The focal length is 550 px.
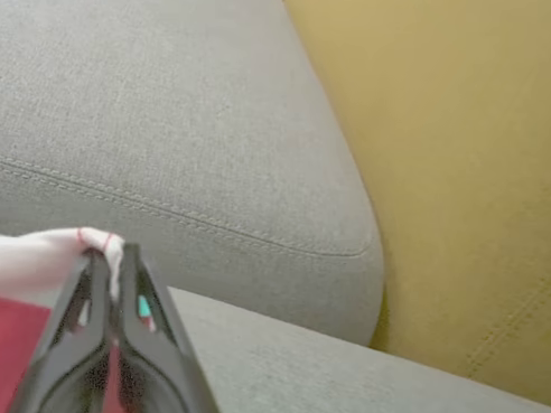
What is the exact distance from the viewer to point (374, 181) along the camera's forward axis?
1.892 ft

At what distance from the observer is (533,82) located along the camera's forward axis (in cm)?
43.2

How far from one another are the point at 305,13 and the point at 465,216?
73.8 cm

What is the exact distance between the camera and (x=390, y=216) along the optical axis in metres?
0.529

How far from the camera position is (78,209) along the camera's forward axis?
1.186 feet

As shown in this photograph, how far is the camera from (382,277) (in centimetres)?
46.4

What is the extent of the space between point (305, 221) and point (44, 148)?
0.198 m

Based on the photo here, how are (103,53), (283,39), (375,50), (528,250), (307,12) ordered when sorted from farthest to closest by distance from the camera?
(307,12), (283,39), (375,50), (103,53), (528,250)

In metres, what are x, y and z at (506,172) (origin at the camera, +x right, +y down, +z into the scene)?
(0.147, -0.022, 0.425)

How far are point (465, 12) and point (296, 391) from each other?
0.422 meters

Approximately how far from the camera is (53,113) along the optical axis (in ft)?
1.263

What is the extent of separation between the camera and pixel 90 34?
50.2cm

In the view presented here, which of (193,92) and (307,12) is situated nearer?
(193,92)

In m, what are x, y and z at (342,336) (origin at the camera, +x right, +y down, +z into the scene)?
(0.047, 0.097, 0.439)

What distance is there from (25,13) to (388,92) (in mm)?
374

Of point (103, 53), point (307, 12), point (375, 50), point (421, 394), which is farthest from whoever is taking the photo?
point (307, 12)

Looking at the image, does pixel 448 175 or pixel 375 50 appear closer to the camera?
pixel 448 175

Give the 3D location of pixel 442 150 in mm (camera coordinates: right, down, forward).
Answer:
(128, -44, 499)

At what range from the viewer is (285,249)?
41.2 centimetres

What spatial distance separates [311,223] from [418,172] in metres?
0.128

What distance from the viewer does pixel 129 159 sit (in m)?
0.387

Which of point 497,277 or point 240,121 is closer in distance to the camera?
point 497,277

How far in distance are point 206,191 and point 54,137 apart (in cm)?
11.6
